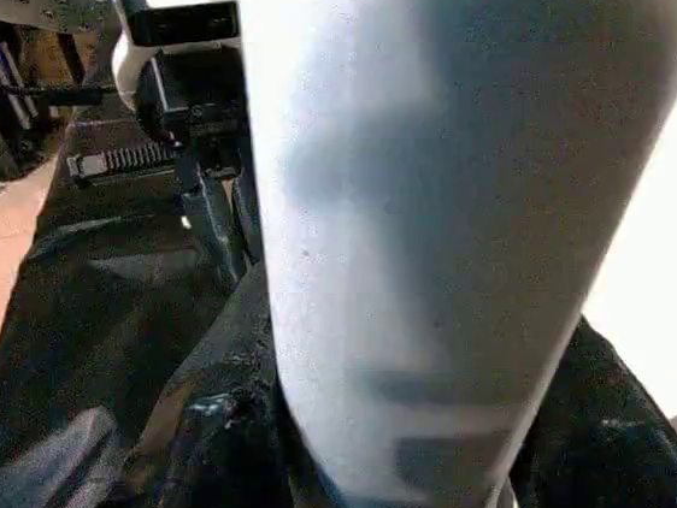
<question>Quick one: depth of the spot at (498, 108)?</question>
<answer>The camera is 4.1 cm from the spot at (498, 108).</answer>
<question>Quick one: depth of the spot at (239, 325)?</question>
<answer>The camera is 7.5 cm from the spot at (239, 325).</answer>
<question>Quick one: depth of the spot at (370, 107)?</question>
<answer>The camera is 4.2 cm from the spot at (370, 107).</answer>
<question>Quick one: depth of the spot at (463, 142)?</question>
<answer>The camera is 4.2 cm from the spot at (463, 142).</answer>
<question>Quick one: depth of the spot at (561, 104)?</question>
<answer>The camera is 4.0 cm from the spot at (561, 104).</answer>
<question>Quick one: depth of the spot at (395, 236)?</question>
<answer>The camera is 4.8 cm from the spot at (395, 236).</answer>
<question>What's the z-distance of the spot at (460, 312) from the camera?</question>
<answer>Around 5.2 cm.</answer>
<question>In the actual world, the spot at (498, 108) is how far from the spot at (460, 312)?</question>
<answer>I get 2.2 cm.</answer>
